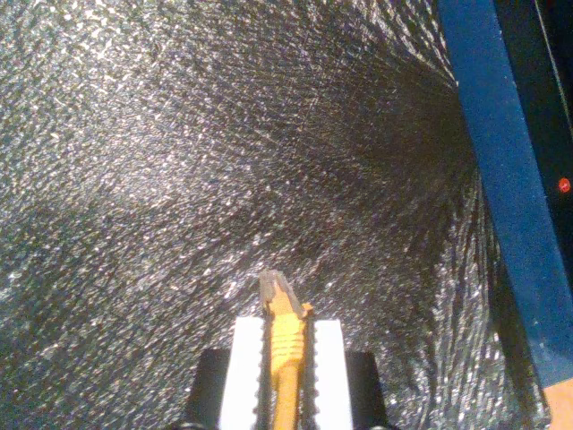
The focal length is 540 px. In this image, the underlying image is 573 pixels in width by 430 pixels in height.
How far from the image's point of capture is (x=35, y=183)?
1.001 feet

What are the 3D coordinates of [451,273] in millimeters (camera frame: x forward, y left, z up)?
(364, -105, -40)

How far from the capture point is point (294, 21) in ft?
1.174

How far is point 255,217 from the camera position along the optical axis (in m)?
0.336

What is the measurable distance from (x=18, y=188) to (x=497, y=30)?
36.2 cm

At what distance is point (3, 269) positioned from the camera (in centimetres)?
29.6

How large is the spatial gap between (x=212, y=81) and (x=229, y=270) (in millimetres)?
118

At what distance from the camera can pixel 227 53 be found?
344mm

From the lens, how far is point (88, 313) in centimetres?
30.4

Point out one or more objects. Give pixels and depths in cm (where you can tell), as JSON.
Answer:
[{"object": "yellow-orange cable", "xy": [285, 382]}, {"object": "black bubble sheet", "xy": [223, 161], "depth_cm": 33.5}]

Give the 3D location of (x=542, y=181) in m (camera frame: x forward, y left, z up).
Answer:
(0.428, -0.194, 0.025)

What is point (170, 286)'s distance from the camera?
12.50 inches

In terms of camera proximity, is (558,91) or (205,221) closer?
(205,221)

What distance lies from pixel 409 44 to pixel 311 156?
0.110 m

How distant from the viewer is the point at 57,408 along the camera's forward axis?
11.64 inches

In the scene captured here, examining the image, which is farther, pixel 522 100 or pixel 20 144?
pixel 522 100

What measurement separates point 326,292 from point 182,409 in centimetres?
10.8

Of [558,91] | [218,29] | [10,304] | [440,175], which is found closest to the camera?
[10,304]
